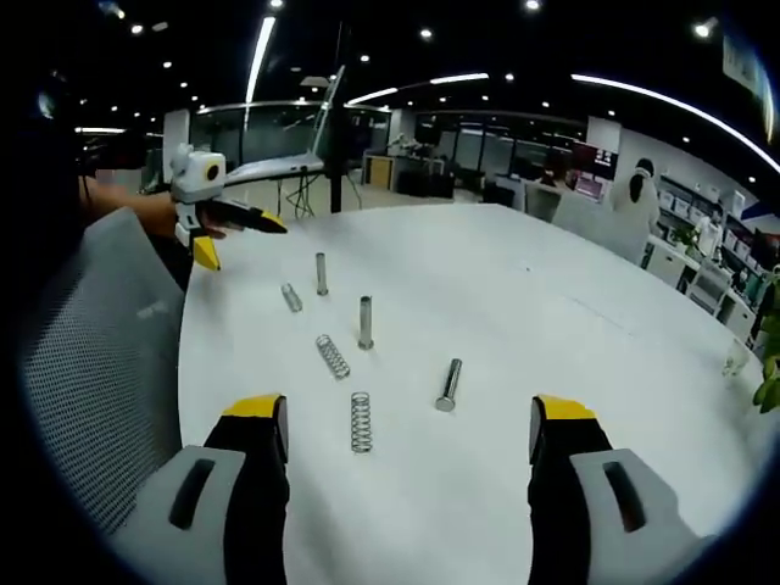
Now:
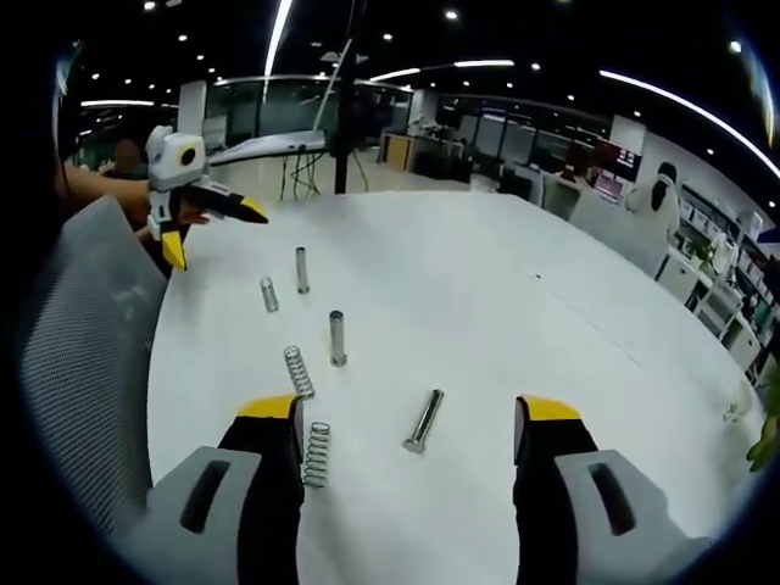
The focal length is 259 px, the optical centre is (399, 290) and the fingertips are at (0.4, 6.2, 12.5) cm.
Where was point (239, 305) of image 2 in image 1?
[264, 308]
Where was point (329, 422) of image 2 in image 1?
[368, 392]
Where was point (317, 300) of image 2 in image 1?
[337, 299]
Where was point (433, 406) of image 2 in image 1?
[455, 372]
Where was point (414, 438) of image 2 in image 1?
[445, 395]
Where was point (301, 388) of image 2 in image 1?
[337, 369]
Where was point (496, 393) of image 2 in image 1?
[507, 366]
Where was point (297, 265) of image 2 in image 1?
[318, 269]
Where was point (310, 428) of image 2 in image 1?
[350, 399]
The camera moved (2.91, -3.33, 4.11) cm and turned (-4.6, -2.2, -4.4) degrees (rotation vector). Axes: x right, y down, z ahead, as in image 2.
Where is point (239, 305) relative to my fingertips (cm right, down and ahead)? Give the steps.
In image 1: (264, 308)
Lens distortion: too large to triangulate
Depth ≈ 27.5 cm
Right of the camera ≈ -19.7 cm
Down from the camera ≈ 1.9 cm
Offset = (right, down, depth) - fingertips = (-19.7, 1.9, 27.5) - (0.4, 6.2, 12.5) = (-20.1, -4.3, 15.0) cm
Between the fingers? no
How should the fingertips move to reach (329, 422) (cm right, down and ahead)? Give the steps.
In image 1: (368, 392)
Lens distortion: too large to triangulate
Depth ≈ 18.3 cm
Right of the camera ≈ -5.6 cm
Down from the camera ≈ 10.6 cm
Offset = (right, down, depth) - fingertips = (-5.6, 10.6, 18.3) - (0.4, 6.2, 12.5) = (-6.0, 4.4, 5.8) cm
Between the fingers? no
